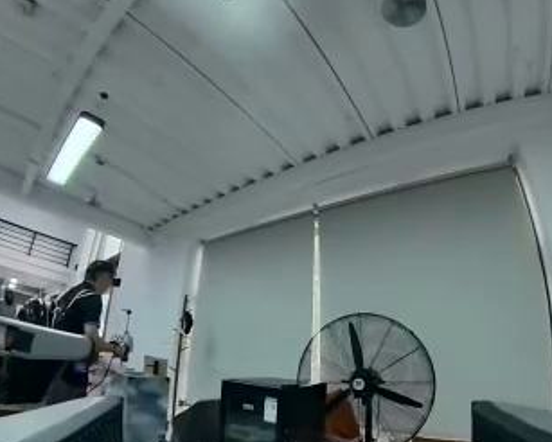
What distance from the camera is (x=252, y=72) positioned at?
1822mm

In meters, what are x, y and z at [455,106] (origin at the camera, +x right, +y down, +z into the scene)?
(1.343, -0.920, 1.834)

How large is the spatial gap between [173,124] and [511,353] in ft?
9.99

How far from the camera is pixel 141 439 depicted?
84.80 inches

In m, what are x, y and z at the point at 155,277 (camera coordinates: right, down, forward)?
(-1.773, 0.785, 3.755)

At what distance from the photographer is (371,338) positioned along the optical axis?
4.431 ft

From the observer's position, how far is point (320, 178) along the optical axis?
2469 mm

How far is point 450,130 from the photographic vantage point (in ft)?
6.09

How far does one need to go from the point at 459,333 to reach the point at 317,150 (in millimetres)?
1894

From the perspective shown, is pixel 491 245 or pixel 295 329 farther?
pixel 295 329

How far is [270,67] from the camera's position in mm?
1774

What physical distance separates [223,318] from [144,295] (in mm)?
1661

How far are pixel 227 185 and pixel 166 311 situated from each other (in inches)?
71.07

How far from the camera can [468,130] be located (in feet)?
5.80

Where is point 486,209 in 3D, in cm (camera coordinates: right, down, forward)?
(154.5, -14.3, 173.2)

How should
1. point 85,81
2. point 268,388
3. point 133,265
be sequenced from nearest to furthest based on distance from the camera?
1. point 268,388
2. point 85,81
3. point 133,265

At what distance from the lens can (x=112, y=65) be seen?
170.7 cm

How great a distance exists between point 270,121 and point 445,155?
1.39m

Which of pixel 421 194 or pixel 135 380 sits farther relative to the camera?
pixel 135 380

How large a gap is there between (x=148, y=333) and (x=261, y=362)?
1952mm

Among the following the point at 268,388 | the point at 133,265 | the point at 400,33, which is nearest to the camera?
the point at 268,388

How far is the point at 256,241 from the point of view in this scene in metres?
3.03

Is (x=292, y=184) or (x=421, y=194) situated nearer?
(x=421, y=194)
